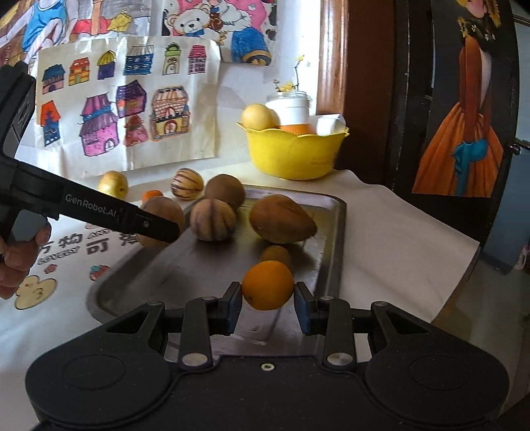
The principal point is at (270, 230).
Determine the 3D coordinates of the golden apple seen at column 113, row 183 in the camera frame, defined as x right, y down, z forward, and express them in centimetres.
(-24.1, -7.1, 32.8)

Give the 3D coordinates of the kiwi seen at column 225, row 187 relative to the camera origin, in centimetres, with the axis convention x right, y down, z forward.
(-5.4, -5.3, 31.4)

